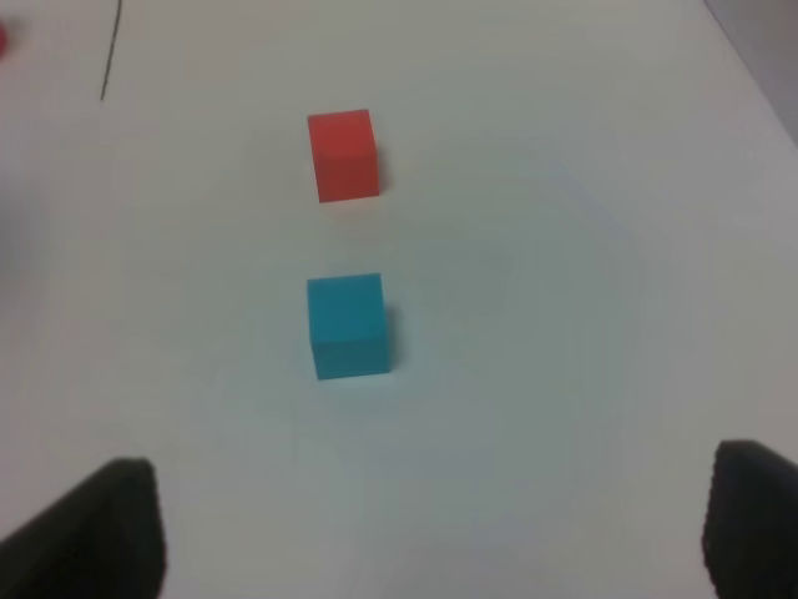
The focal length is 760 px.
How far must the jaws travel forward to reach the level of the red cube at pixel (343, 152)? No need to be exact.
Along the gripper's pointing direction, the red cube at pixel (343, 152) lies ahead of the fingertips by 38 cm.
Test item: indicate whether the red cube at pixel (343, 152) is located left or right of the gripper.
Relative to the end effector, the red cube at pixel (343, 152) falls on the left.
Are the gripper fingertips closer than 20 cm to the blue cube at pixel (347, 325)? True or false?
False
